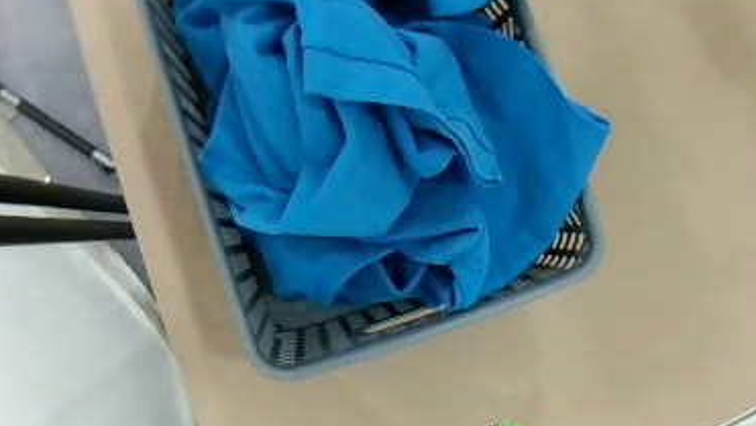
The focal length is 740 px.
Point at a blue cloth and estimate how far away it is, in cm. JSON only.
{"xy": [396, 153], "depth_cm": 38.2}
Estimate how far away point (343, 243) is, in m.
0.42
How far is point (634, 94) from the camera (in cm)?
55.2
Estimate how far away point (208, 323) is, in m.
0.54
